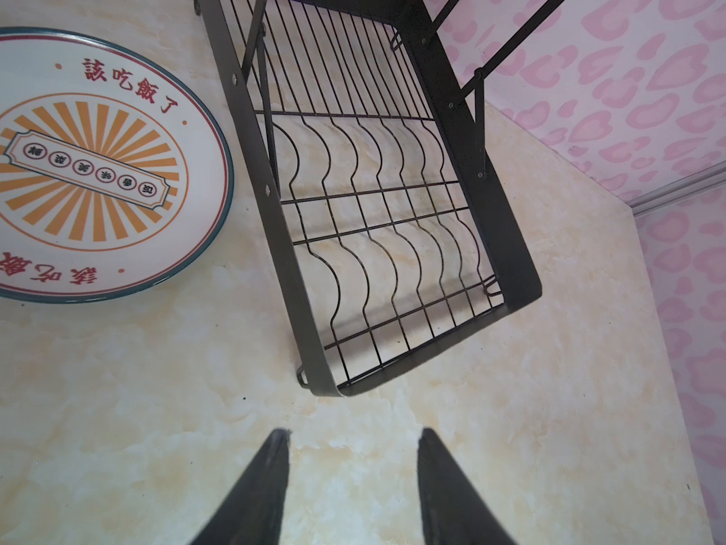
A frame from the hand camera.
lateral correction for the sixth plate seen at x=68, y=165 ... left
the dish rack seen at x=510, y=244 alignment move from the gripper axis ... right by 19.2 cm, then down by 5.1 cm
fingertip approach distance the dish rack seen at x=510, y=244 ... 28.1 cm
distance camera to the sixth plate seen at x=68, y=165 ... 22.5 cm
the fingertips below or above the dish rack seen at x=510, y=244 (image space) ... below
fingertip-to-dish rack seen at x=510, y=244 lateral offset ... right by 19.2 cm
